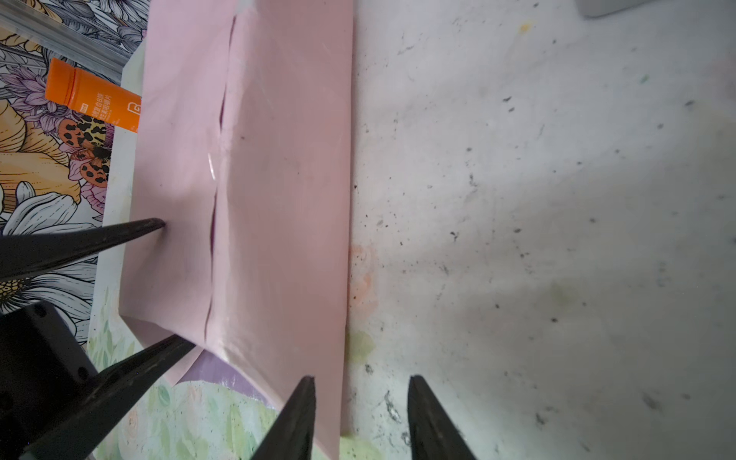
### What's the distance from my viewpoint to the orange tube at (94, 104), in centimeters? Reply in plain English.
From the lens, the orange tube at (94, 104) is about 35.6 centimeters away.

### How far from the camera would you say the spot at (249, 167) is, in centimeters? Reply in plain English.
From where the picture was taken, the spot at (249, 167) is about 11.2 centimeters away.

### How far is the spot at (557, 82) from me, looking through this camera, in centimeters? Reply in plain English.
Measured from the camera, the spot at (557, 82) is 11.0 centimeters away.

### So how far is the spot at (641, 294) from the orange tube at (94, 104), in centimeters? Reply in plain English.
A string stretched from the spot at (641, 294) to the orange tube at (94, 104) would measure 57.3 centimeters.

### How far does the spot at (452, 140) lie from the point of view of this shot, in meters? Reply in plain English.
The spot at (452, 140) lies at roughly 0.133 meters from the camera.

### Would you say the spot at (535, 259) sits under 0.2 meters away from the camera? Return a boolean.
true

